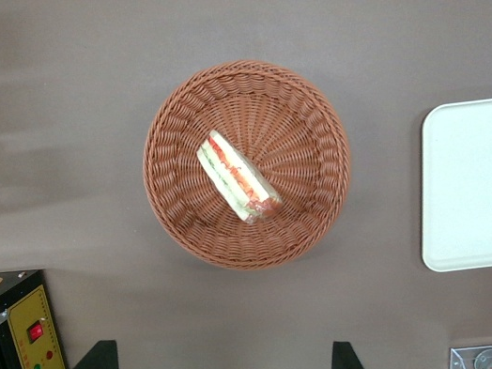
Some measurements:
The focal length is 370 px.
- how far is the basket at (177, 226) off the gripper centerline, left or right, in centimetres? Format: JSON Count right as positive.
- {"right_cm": -10.1}
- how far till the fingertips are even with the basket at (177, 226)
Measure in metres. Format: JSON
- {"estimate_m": 0.386}
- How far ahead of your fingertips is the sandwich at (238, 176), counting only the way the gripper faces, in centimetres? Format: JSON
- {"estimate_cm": 32.7}
